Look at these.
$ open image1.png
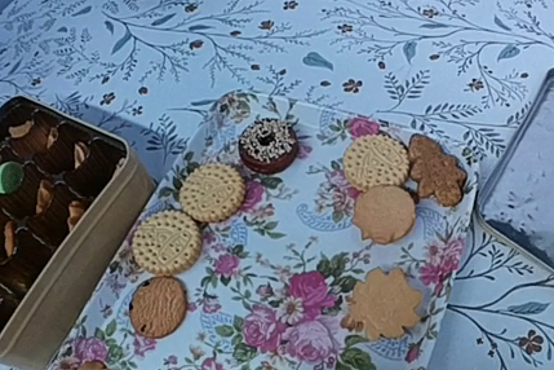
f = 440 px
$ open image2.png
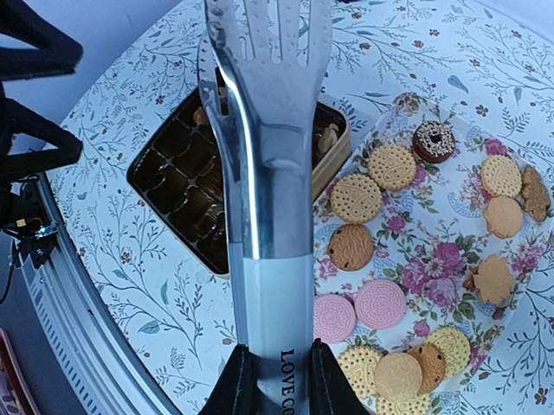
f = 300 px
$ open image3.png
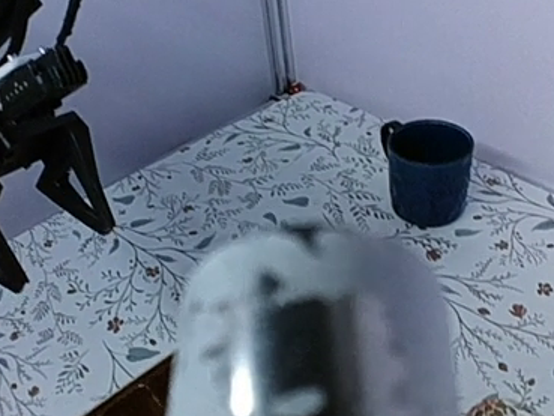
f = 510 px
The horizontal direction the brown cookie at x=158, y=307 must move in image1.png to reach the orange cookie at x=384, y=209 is right.
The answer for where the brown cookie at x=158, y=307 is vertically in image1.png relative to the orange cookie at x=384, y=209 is down.
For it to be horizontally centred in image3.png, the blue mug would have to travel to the left.
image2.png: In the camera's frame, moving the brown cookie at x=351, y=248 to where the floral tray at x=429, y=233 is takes 74 mm right, 12 mm up and 9 mm back.
